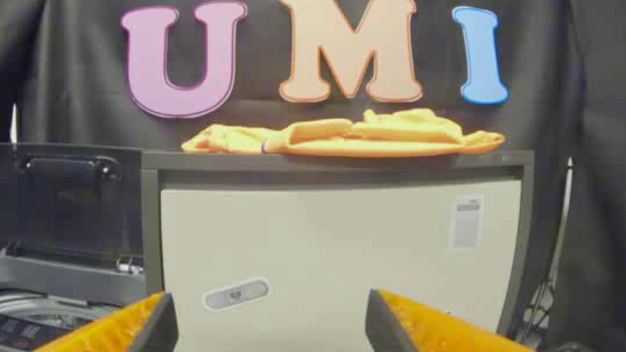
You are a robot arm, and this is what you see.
1. Less than 20 centimeters between the lens and the white cabinet seen at column 339, row 337?
A) No
B) Yes
A)
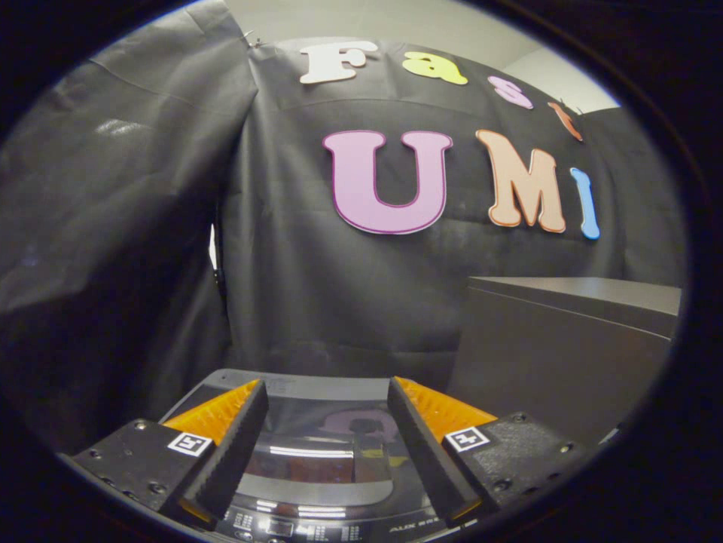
2. Less than 27 centimeters between the lens and point column 524, row 163?
A) No
B) Yes
A)
